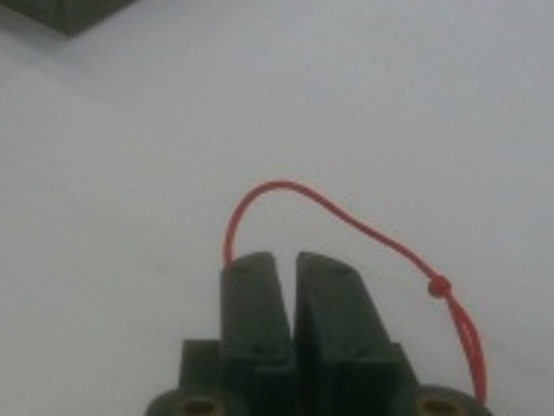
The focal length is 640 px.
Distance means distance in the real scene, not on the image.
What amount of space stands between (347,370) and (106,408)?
11.5cm

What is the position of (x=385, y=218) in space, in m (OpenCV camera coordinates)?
(0.036, 0.004, 0.220)

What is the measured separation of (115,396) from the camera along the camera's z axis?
0.560 ft

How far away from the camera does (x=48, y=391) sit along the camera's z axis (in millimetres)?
171

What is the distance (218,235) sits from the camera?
213 mm

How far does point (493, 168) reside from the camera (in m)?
0.238

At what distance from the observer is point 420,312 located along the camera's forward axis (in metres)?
0.194

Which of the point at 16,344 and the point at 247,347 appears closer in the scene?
the point at 247,347

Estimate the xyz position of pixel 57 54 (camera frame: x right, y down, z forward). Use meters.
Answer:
(-0.098, -0.068, 0.283)

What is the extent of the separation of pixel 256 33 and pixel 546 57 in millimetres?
125

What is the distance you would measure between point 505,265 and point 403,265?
0.032m

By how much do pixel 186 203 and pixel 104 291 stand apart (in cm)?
4.5

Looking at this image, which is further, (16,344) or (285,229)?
(285,229)

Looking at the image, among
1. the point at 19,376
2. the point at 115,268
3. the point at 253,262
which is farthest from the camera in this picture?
the point at 115,268

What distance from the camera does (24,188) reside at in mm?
225

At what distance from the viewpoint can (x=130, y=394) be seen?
0.563 feet

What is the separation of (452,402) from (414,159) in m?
0.176

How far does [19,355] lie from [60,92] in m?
0.127

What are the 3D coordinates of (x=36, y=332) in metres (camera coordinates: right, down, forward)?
(-0.072, 0.037, 0.184)

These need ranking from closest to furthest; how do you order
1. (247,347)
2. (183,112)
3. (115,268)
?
1. (247,347)
2. (115,268)
3. (183,112)

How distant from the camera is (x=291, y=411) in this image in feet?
0.245

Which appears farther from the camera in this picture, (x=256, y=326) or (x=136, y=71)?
(x=136, y=71)

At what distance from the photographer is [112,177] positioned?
231 millimetres
